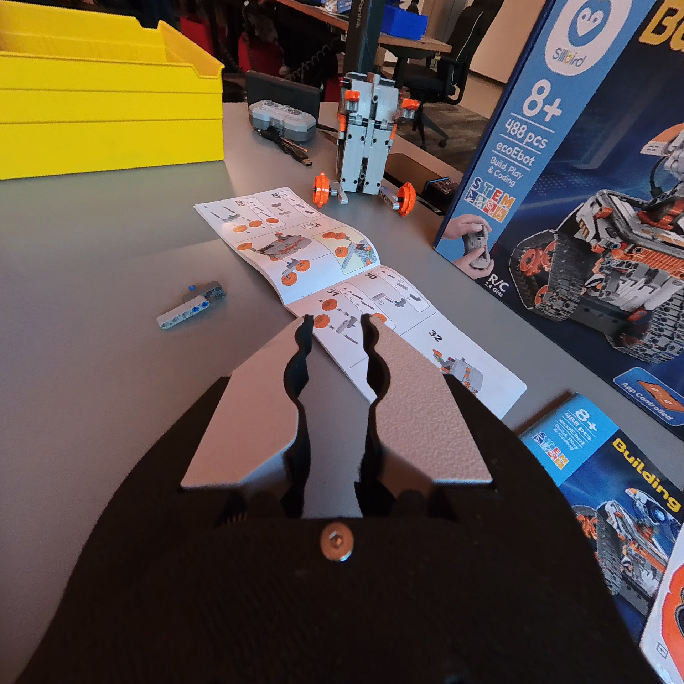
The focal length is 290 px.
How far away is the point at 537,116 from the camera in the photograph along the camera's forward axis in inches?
8.97

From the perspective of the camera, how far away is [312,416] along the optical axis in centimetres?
19.9

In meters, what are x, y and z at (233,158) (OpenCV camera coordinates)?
(-0.157, -0.265, 0.415)

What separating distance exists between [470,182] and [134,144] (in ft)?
1.240

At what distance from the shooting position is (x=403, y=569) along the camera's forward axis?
4.7cm

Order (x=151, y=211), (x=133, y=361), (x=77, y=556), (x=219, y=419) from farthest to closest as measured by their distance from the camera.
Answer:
(x=151, y=211), (x=133, y=361), (x=77, y=556), (x=219, y=419)

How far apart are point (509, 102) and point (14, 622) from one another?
1.435ft

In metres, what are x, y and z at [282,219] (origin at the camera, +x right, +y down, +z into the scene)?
(-0.069, -0.144, 0.336)

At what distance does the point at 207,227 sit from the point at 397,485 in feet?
1.071

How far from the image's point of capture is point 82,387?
0.184 meters

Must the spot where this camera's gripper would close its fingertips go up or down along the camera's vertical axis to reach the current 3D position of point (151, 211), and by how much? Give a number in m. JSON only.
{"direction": "up", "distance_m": 0.127}

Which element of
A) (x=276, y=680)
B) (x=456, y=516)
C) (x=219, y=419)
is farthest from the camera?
(x=219, y=419)

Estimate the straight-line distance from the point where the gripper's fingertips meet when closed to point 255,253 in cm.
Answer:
16.4

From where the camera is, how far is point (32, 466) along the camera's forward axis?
0.508ft

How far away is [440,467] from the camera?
66 millimetres

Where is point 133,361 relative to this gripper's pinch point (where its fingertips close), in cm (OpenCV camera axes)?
(-14.5, 2.7, 4.8)

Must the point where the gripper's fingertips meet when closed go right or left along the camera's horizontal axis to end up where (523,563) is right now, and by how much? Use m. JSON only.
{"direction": "right", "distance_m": 0.032}

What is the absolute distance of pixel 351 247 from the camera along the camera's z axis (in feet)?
0.988

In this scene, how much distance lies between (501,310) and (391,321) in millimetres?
134

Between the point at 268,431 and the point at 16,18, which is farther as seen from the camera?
the point at 16,18

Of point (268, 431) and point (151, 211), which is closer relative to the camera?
point (268, 431)

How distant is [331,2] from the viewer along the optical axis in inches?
73.07

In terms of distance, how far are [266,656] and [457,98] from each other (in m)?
3.386

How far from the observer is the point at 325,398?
8.22 inches

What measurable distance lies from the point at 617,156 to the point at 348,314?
22.3cm

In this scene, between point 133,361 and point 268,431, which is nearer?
point 268,431

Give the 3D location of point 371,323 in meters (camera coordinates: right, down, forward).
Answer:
(0.013, -0.008, 0.125)
